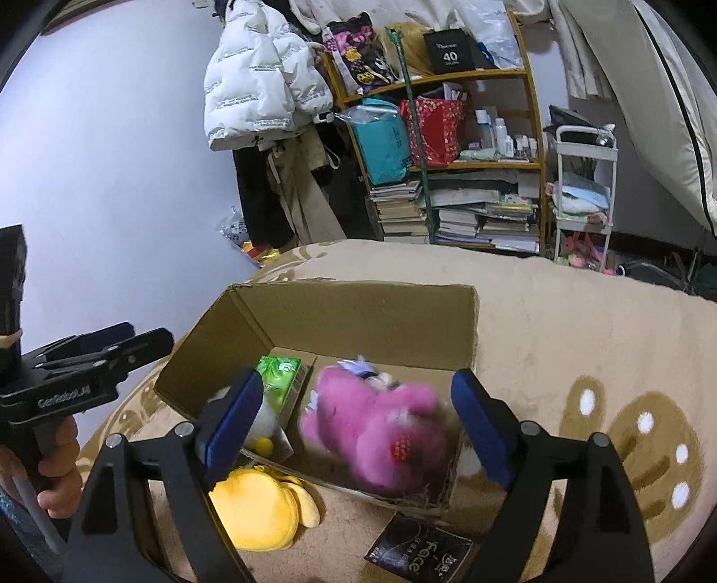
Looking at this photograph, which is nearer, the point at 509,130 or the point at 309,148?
the point at 509,130

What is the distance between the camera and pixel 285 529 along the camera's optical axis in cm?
14.6

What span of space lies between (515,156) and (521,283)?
0.717 m

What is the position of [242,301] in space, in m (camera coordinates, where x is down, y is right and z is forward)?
(0.004, -0.126, 0.286)

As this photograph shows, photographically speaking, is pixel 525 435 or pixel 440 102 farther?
pixel 440 102

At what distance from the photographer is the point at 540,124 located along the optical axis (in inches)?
22.63

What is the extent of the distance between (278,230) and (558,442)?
116.1cm

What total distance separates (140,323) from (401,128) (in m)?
1.310

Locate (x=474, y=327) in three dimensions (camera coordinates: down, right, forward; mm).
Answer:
(17, 69, 152)

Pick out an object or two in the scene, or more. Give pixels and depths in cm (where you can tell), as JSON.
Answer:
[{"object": "dark packet", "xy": [419, 554]}, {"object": "pink plush bear", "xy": [381, 430]}, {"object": "rug", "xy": [582, 323], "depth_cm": 24.0}, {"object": "yellow plush", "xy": [257, 511], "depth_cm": 15.4}]

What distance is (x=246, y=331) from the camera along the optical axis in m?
0.299

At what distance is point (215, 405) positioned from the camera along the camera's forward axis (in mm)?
81

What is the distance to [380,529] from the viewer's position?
0.160 meters

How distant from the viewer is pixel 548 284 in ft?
1.005

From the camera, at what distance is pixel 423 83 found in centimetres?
69.3

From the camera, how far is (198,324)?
0.239m

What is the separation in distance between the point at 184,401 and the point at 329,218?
1003 mm

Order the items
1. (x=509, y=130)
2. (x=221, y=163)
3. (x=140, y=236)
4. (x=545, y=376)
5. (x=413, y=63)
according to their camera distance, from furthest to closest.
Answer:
(x=221, y=163), (x=140, y=236), (x=509, y=130), (x=413, y=63), (x=545, y=376)
